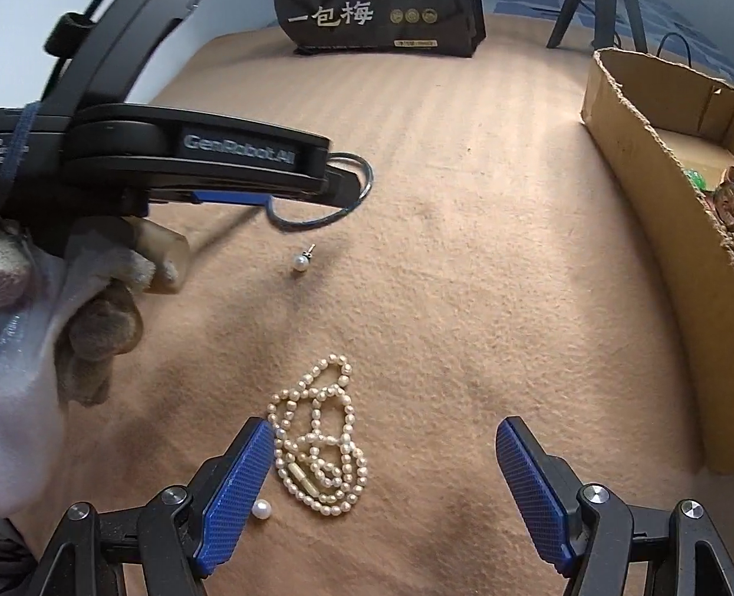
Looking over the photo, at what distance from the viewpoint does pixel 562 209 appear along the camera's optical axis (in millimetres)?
176

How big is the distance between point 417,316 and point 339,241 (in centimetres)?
6.3

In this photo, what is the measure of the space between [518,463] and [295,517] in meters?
0.094

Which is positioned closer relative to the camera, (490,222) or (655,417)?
(655,417)

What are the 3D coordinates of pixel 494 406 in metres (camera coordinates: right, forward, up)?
(0.051, 0.134, -0.043)

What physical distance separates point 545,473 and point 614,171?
197 millimetres

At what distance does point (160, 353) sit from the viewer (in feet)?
0.612

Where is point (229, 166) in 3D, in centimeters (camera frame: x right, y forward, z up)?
(-4.0, 9.5, 3.9)

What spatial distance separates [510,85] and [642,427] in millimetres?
275

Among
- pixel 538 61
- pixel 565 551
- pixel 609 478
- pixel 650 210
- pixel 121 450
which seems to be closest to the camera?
pixel 565 551

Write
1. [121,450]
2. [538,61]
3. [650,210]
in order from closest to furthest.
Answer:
[650,210] → [121,450] → [538,61]

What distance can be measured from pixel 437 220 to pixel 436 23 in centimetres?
25.1

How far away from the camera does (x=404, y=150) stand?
225 mm

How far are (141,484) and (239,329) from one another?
10.4cm

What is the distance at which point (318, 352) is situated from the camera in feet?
0.538

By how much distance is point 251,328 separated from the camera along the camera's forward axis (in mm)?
179

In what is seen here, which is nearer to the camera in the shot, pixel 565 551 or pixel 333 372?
pixel 565 551

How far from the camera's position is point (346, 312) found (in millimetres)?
171

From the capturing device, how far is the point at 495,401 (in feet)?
0.444

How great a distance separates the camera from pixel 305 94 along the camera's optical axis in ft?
0.997

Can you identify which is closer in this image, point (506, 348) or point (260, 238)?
point (506, 348)

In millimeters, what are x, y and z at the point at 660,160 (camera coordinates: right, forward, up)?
(130, 115, 66)

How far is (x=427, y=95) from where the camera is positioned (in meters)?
0.260
